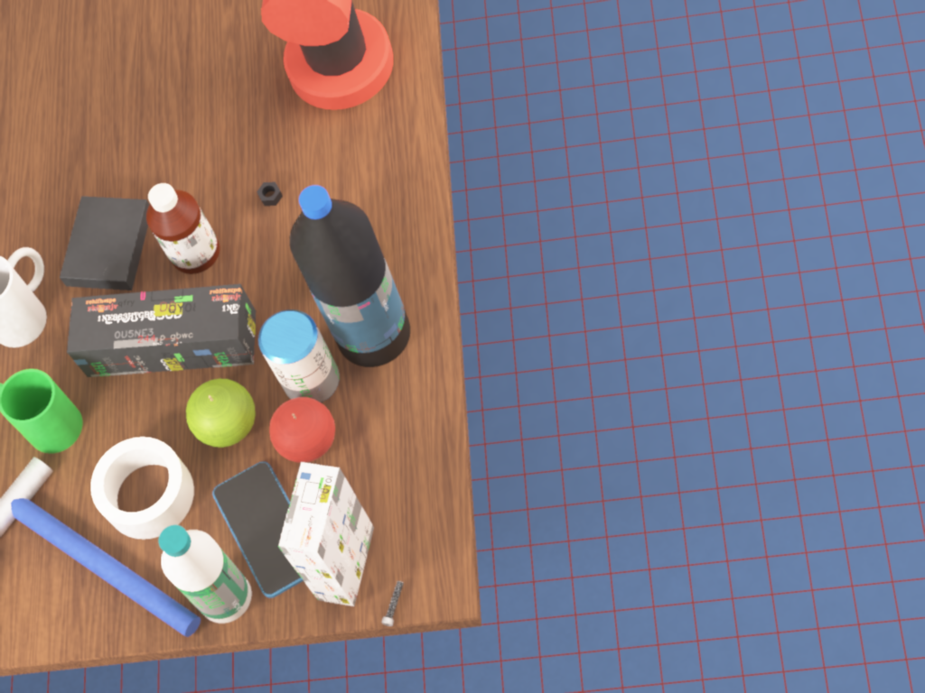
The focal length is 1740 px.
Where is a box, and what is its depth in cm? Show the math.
Pixel: (106, 244)
Endpoints: (72, 234), (141, 251)
Size in pixels = √((141 − 72)² + (251 − 234)²) = 71 px
Real size ≈ 9.0 cm
Depth = focal length × real size ÷ size in pixels = 1740 × 9.0 ÷ 71 = 220.6 cm
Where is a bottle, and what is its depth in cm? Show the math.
Pixel: (349, 279)
Endpoints: (311, 293), (384, 257)
Size in pixels = √((384 − 311)² + (293 − 257)²) = 81 px
Real size ≈ 8.6 cm
Depth = focal length × real size ÷ size in pixels = 1740 × 8.6 ÷ 81 = 184.7 cm
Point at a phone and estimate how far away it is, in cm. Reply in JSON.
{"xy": [258, 525], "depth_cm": 192.8}
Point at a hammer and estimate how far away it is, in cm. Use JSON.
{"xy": [87, 550], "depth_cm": 192.7}
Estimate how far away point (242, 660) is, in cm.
262.4
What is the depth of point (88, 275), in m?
2.082
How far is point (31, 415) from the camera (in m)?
2.028
